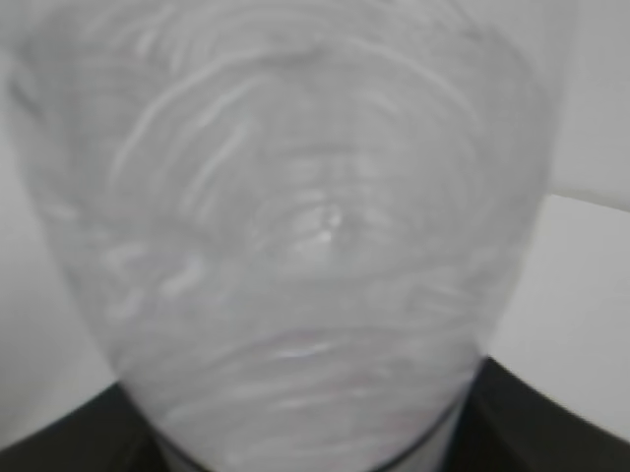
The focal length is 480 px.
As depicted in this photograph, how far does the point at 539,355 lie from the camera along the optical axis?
0.307 metres

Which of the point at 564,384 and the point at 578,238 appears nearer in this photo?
the point at 564,384

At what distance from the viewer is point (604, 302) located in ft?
1.130

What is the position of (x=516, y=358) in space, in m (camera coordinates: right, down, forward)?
(0.124, 0.088, 0.304)

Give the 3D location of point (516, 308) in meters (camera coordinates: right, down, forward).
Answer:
(0.136, 0.062, 0.333)

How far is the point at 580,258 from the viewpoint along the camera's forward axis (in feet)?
1.231

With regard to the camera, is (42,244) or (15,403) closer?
(15,403)

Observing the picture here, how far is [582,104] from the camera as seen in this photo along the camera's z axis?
393 mm

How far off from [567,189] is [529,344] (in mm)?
197

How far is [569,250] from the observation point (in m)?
0.380

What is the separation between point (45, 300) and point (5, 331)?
0.027 metres

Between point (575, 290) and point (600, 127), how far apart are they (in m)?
0.146

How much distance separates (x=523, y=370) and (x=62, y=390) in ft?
0.867

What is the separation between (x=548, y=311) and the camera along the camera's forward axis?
0.334 m

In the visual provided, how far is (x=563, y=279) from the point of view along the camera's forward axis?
1.170 feet

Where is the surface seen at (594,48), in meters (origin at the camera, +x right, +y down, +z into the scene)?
(0.207, -0.127, 0.364)

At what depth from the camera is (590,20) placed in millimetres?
352

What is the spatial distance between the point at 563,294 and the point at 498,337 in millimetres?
71

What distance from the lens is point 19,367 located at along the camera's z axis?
26.5 cm

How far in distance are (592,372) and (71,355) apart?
0.310m
